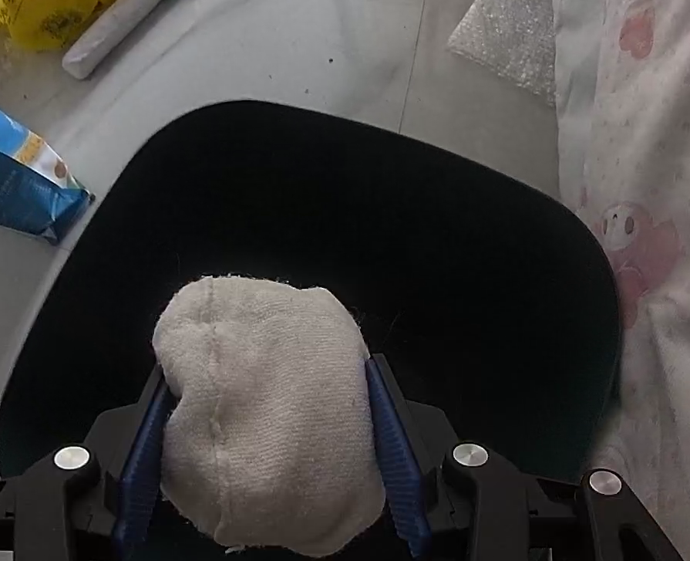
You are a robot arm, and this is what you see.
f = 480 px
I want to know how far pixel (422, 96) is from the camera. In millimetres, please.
514 mm or so.

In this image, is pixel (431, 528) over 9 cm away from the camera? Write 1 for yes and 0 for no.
0

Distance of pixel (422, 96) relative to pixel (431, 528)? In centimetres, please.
Straight line: 51.6 cm.

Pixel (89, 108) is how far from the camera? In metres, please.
Approximately 0.555 m.

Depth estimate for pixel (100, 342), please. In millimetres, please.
Looks like 208 mm.

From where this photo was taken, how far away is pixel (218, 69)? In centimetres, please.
It's about 55.0 cm away.

